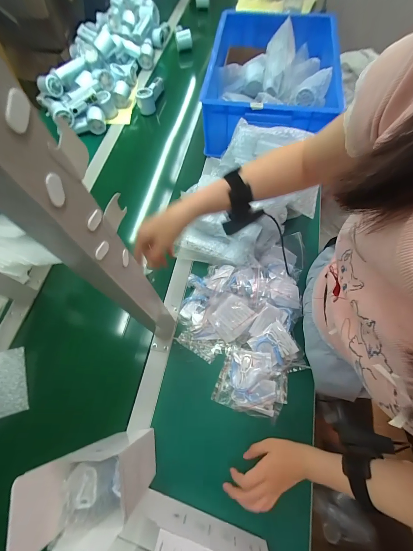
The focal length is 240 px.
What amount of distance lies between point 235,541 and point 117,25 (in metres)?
1.391

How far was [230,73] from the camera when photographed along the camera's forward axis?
733 millimetres

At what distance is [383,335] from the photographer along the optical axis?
0.613ft

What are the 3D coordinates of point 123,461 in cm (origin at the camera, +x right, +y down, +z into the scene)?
(-11.0, 24.5, 31.8)

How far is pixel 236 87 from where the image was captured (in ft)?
2.460

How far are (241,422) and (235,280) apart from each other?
27.3cm

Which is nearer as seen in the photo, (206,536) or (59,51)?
(206,536)

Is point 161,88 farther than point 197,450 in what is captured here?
Yes

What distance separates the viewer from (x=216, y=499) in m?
0.407

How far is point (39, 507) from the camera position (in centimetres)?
24.9

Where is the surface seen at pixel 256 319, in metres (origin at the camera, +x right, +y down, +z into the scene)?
(0.102, 0.090, 0.490)

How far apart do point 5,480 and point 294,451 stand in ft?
2.748

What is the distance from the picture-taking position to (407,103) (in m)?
0.169

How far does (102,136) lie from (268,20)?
764 millimetres

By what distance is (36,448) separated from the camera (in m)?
0.749

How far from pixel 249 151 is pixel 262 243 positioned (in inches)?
7.85

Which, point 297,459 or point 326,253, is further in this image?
point 326,253

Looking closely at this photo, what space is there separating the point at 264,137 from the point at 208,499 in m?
0.679

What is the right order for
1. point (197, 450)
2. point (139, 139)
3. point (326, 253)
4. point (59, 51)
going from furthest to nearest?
point (59, 51) → point (139, 139) → point (326, 253) → point (197, 450)

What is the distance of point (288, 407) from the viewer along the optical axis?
0.454 metres

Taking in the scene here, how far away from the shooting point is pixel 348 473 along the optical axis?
0.326 metres

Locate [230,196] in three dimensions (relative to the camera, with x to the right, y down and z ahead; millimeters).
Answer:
(36, -119, 362)

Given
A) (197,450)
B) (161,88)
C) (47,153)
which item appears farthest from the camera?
(161,88)
